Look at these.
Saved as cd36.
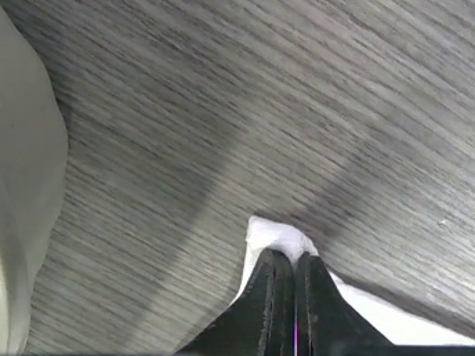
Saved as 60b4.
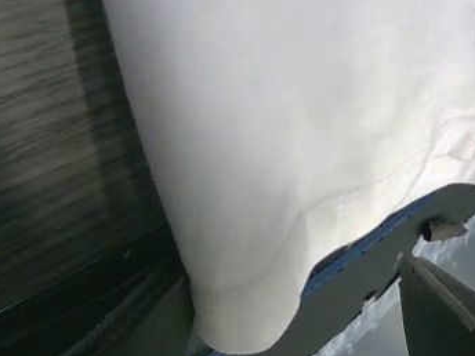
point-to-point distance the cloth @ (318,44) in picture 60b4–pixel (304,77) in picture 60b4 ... 0.3in
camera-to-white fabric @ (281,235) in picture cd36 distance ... 5.8in
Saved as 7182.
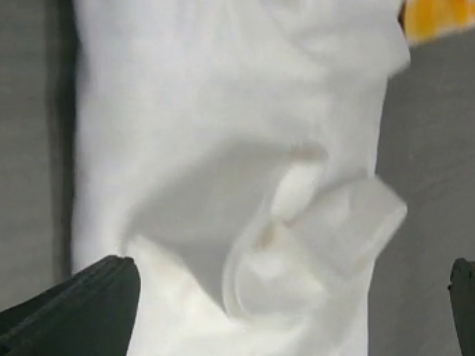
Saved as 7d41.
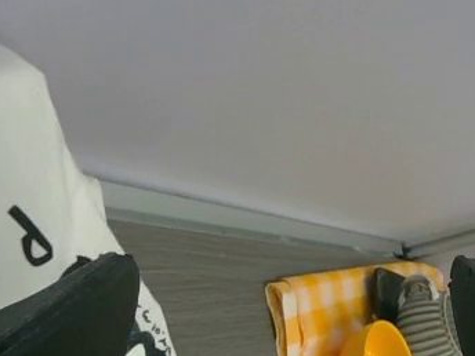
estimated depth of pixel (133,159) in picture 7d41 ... 16.4in
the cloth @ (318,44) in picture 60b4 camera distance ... 5.1in
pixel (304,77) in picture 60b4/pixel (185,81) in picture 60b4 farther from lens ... Pixel (304,77) in picture 60b4
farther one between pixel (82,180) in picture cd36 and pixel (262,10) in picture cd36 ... Pixel (82,180) in picture cd36
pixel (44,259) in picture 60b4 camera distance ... 4.8in
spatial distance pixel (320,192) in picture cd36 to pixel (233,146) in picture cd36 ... 1.0in
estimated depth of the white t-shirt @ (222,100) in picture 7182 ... 10.6in
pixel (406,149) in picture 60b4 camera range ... 6.6in
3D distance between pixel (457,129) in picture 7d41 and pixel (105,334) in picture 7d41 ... 14.9in
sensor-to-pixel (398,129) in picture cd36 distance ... 5.1in
